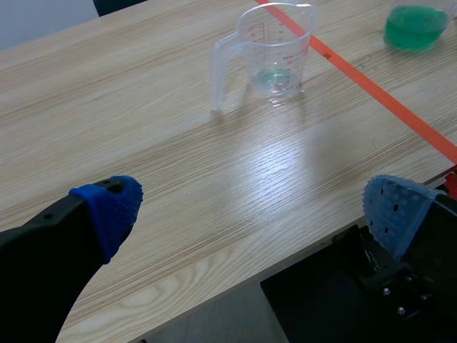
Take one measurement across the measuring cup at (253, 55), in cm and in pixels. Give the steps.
Physical span ~ 11.1 cm
Endpoints: (211, 56), (305, 54)
Apparent span = sqrt((305 - 211)**2 + (56 - 54)**2) = 94 px
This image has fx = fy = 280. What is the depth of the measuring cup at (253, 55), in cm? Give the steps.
Depth = focal length * physical span / apparent span = 280 * 11.1 / 94 = 33.1 cm
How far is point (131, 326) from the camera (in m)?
0.248
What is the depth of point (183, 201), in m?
0.311
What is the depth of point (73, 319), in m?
0.256
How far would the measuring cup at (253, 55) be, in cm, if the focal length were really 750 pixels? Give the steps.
Depth = focal length * physical span / apparent span = 750 * 11.1 / 94 = 88.6 cm
